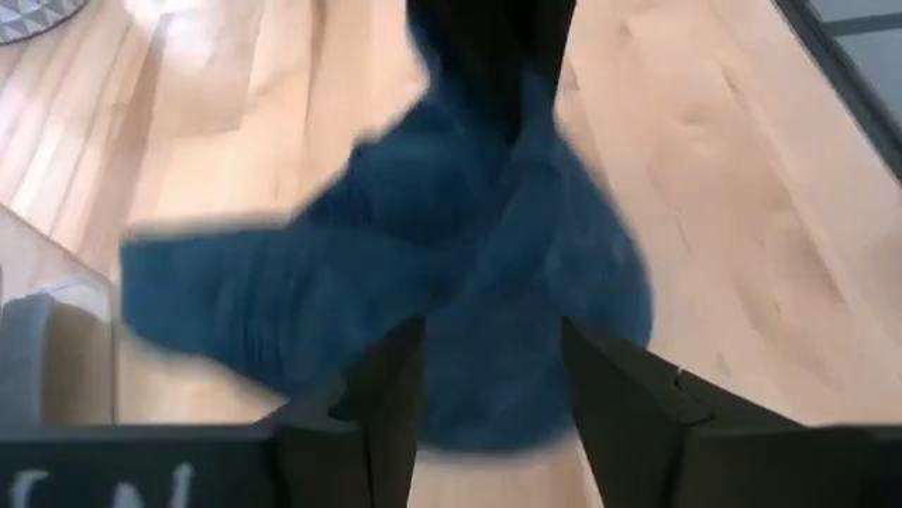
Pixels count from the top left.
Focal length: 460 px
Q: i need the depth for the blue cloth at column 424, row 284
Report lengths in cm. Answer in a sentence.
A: It's roughly 20.1 cm from the lens.
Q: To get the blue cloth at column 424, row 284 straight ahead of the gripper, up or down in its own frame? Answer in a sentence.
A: It's down.
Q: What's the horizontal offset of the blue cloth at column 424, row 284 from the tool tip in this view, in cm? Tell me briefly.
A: Something like 2.4 cm left.
